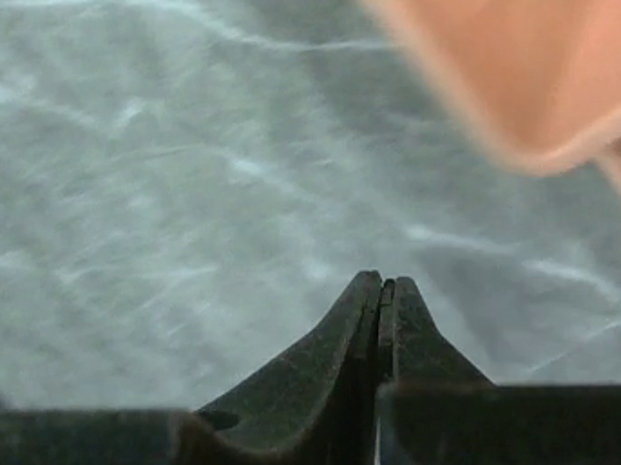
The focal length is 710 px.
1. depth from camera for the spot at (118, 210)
The camera is 0.184 m from the spot at (118, 210).
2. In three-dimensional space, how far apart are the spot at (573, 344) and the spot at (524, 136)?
I'd say 0.125 m.
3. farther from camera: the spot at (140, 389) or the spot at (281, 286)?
That's the spot at (140, 389).
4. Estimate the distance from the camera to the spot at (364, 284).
That's 0.140 m.
